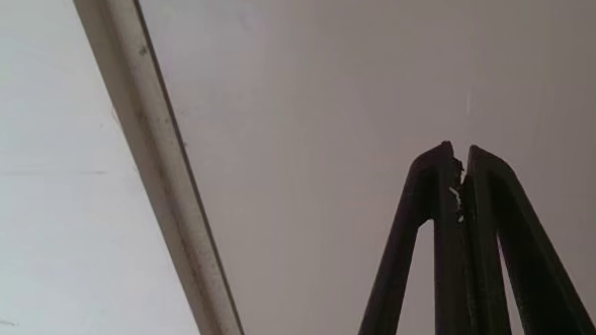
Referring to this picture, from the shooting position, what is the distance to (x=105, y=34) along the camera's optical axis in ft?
1.79

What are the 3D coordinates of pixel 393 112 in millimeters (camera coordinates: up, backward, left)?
(48, -563, -84)

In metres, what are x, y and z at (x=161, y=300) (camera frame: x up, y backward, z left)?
(-0.141, -0.720, 0.141)

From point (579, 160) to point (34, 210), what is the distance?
509 mm

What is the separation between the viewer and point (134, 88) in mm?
583

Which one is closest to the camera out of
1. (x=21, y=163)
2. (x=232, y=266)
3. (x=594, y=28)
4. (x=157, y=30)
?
(x=594, y=28)

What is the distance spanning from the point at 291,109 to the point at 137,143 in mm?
139

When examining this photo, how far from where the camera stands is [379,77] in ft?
1.78

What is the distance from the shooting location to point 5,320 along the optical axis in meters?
0.78

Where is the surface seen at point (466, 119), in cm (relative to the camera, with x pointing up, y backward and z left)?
(4.2, -55.6, -14.8)

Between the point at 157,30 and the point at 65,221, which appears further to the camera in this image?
the point at 65,221

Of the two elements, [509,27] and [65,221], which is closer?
[509,27]

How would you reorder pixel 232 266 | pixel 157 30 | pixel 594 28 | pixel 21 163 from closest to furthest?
pixel 594 28
pixel 157 30
pixel 21 163
pixel 232 266

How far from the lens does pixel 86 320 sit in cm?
75.9

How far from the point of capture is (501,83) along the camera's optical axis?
0.53m

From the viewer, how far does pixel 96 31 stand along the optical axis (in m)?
0.54

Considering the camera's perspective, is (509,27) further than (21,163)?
No

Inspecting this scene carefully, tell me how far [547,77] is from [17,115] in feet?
1.45

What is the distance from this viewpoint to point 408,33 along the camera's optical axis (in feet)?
1.69

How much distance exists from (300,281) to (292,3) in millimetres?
321

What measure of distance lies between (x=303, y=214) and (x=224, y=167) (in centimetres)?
8.9

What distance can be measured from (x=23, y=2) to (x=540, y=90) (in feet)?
1.33

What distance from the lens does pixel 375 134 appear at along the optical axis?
57.9 centimetres
